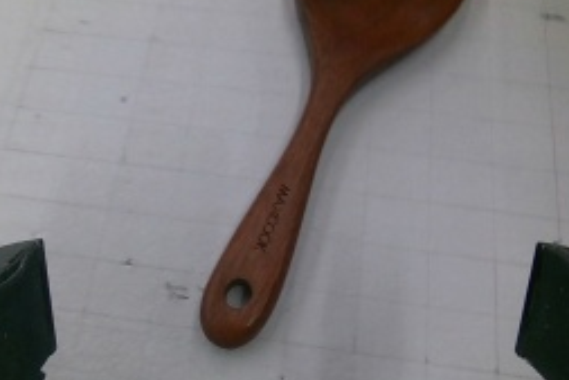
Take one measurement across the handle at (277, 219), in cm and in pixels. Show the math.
True size ≈ 11.0 cm
Opposite edges: (216, 344), (348, 79)
Apparent size = √((348 - 216)² + (344 - 79)²) = 296 px
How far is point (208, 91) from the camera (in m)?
0.201
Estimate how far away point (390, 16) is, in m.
0.193
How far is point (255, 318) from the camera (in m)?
0.158
